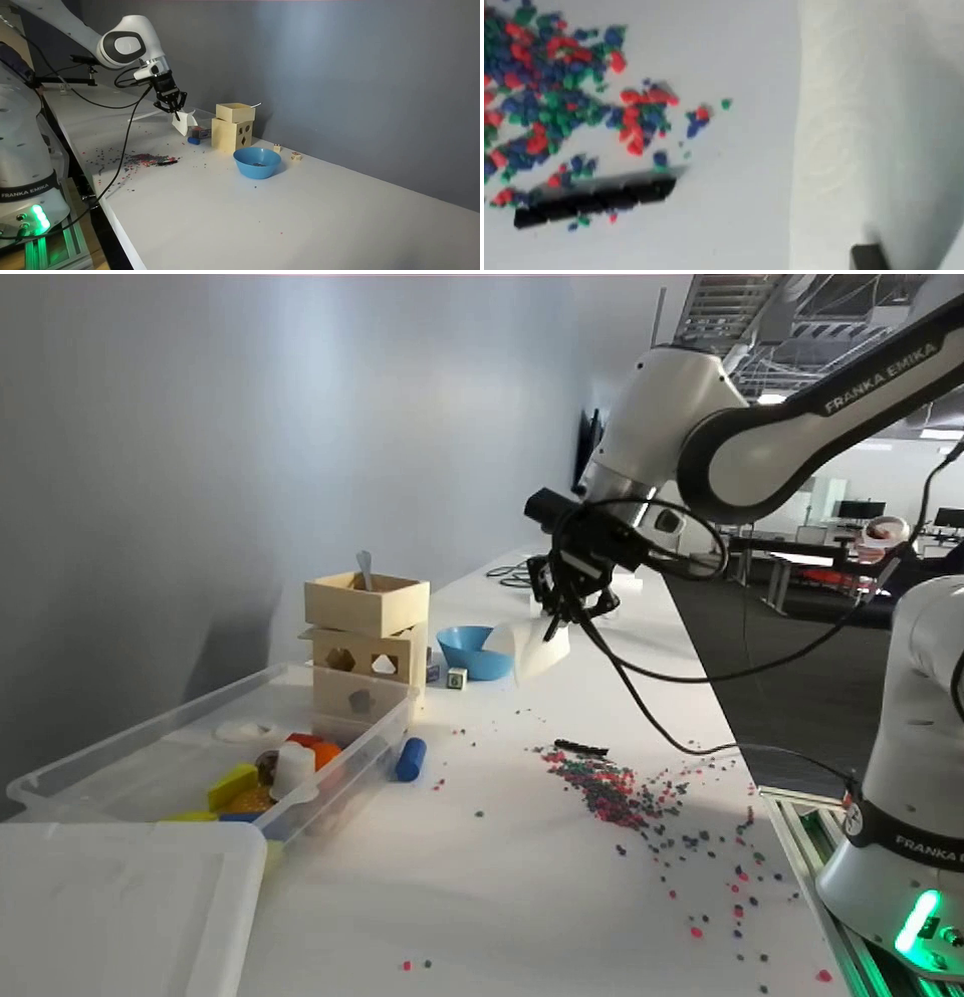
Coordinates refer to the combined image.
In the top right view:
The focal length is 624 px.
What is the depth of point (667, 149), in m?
0.315
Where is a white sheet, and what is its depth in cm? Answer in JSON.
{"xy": [889, 71], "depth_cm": 15.3}
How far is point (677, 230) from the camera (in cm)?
33.5
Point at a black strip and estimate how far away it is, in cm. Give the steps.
Position in the image: (594, 200)
Endpoints: (514, 220), (675, 184)
Size in the image = sqrt((675 - 514)**2 + (220 - 184)**2) = 165 px
True size ~ 7.8 cm
Distance from the camera = focal length * true size / size in the image = 624 * 7.8 / 165 = 29.5 cm
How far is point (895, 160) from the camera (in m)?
0.155
